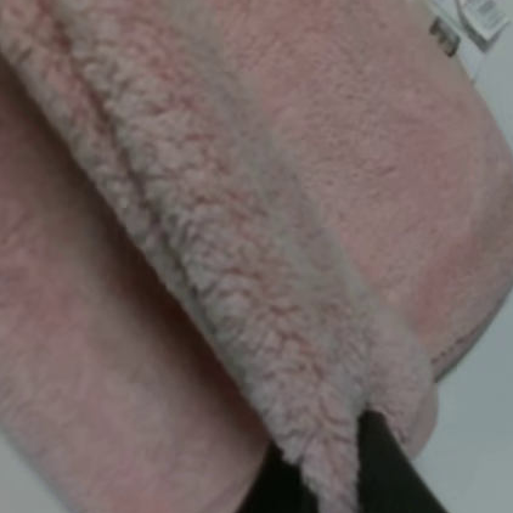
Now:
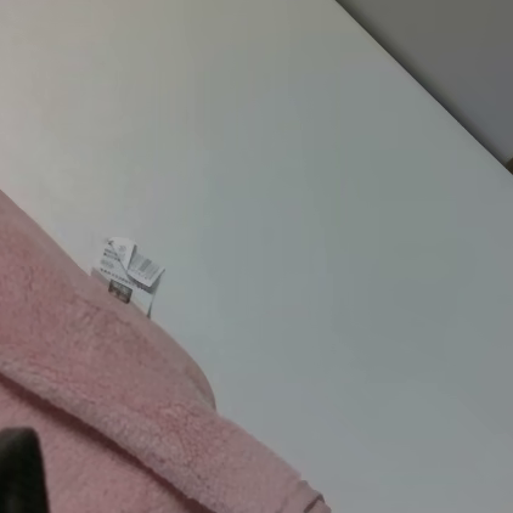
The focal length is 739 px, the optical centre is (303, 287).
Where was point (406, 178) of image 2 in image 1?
out of view
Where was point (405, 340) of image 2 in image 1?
out of view
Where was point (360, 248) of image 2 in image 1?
out of view
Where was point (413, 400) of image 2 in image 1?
out of view
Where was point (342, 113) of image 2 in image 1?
out of view
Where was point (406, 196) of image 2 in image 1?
out of view
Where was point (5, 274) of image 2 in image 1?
out of view
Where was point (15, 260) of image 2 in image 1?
out of view
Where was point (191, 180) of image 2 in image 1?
out of view
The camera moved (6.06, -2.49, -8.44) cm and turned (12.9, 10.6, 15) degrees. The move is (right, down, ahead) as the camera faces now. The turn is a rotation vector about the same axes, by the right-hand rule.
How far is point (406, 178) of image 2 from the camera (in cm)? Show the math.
Match in image 1: out of view, so can't triangulate
Depth by eye ~ 38.6 cm
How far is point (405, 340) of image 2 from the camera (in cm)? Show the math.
Match in image 1: out of view, so can't triangulate
Depth by eye ~ 35.4 cm
